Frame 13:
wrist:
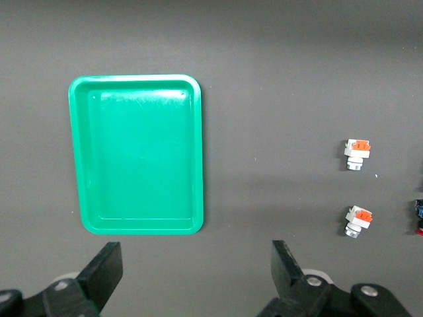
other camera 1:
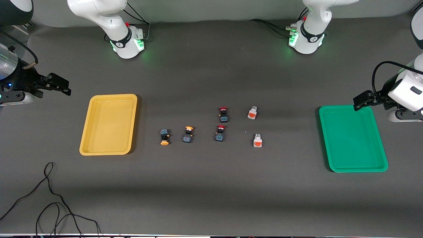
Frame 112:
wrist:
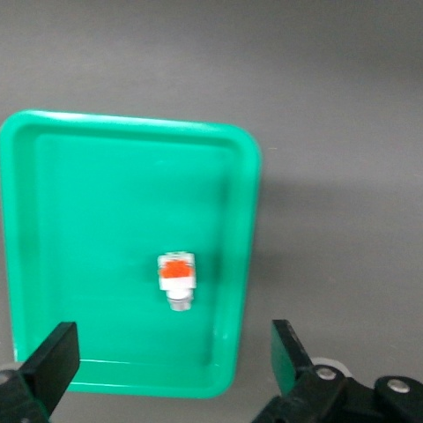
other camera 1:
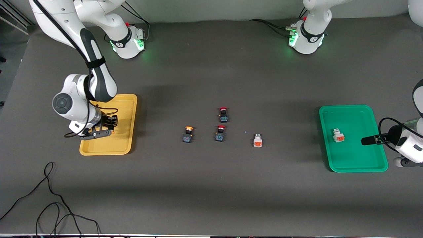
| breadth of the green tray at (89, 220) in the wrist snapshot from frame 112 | 27 cm |
